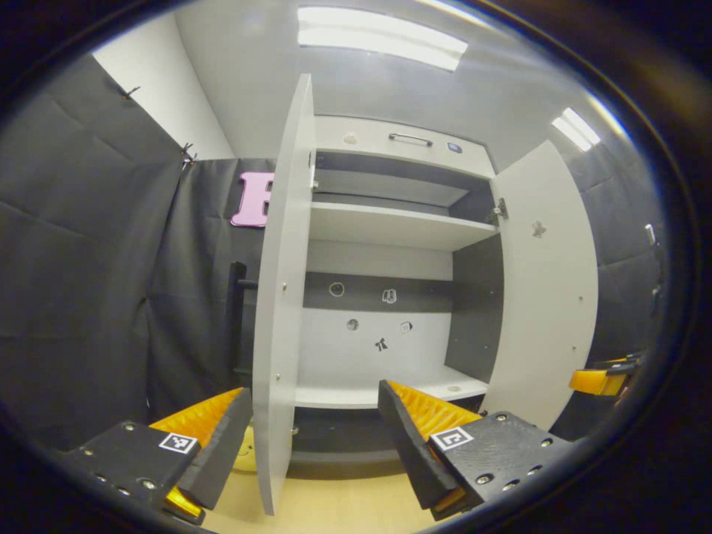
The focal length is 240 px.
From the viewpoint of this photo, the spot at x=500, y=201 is 51.4 cm away.
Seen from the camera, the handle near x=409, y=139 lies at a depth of 49.6 cm.
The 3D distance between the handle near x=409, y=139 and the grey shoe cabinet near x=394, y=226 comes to 25.6 cm.
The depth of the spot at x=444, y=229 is 54.4 cm.
